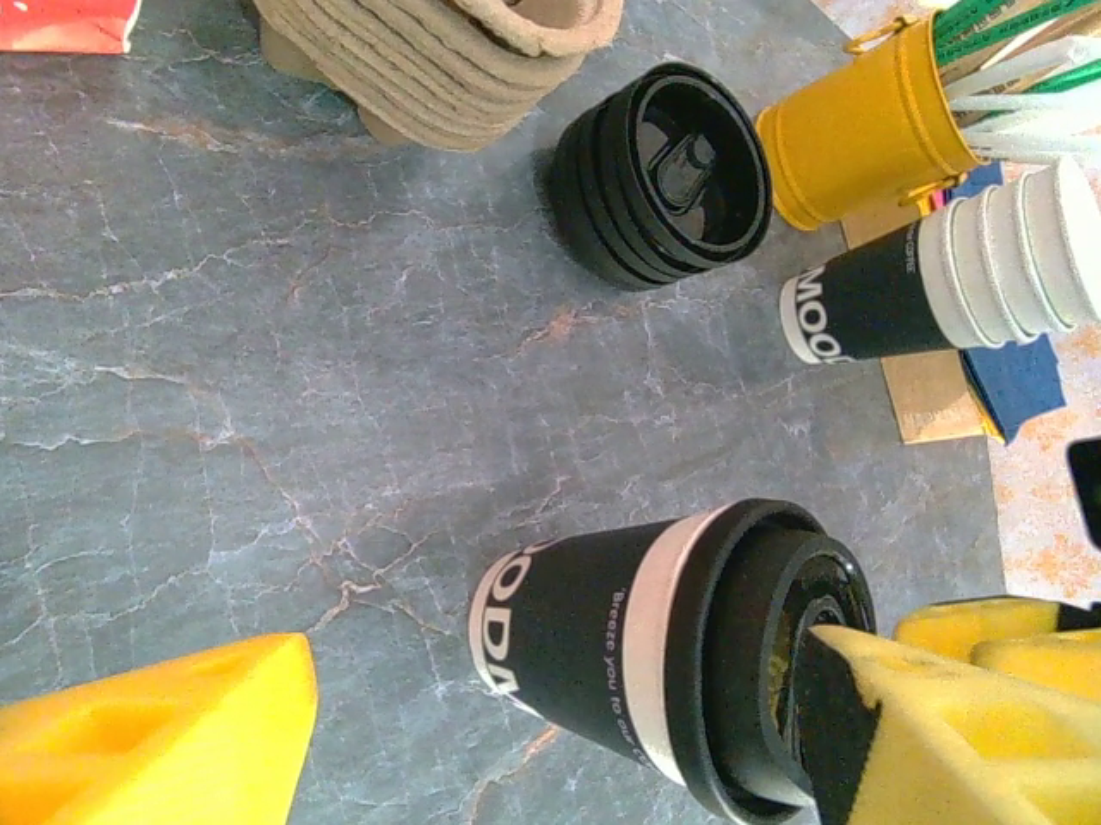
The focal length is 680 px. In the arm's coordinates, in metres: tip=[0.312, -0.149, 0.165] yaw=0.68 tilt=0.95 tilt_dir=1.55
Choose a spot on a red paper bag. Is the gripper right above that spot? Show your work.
Red paper bag: pixel (90, 26)
Spot straight below the gripper: (219, 611)
Gap right in the picture ≈ -0.056 m
Gap up in the picture ≈ 0.168 m
Picture right, in the arm's axes = (cos(yaw), sin(yaw)) = (cos(0.68), sin(0.68)) = (0.778, 0.629)
Picture up, in the arm's axes = (-sin(yaw), cos(yaw)) = (-0.629, 0.778)
Move = gap right × picture right + gap up × picture up = -0.056 × (0.778, 0.629) + 0.168 × (-0.629, 0.778) = (-0.149, 0.095) m
New position = tip + move = (0.312, -0.149) + (-0.149, 0.095) = (0.163, -0.054) m
Length of the move = √((-0.149)² + 0.095²) = 0.177 m
Lined up (within 0.02 m)? 0.177 ≥ 0.02, so no
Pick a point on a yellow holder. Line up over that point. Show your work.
Yellow holder: pixel (869, 133)
Spot straight below the gripper: (219, 611)
Gap right in the picture ≈ 0.318 m
Gap up in the picture ≈ 0.265 m
Picture right, in the arm's axes = (cos(yaw), sin(yaw)) = (cos(0.68), sin(0.68)) = (0.778, 0.629)
Picture up, in the arm's axes = (-sin(yaw), cos(yaw)) = (-0.629, 0.778)
Move = gap right × picture right + gap up × picture up = 0.318 × (0.778, 0.629) + 0.265 × (-0.629, 0.778) = (0.081, 0.406) m
New position = tip + move = (0.312, -0.149) + (0.081, 0.406) = (0.393, 0.257) m
Length of the move = √(0.081² + 0.406²) = 0.414 m
Already lined up (within 0.02 m)? 0.414 ≥ 0.02, so no
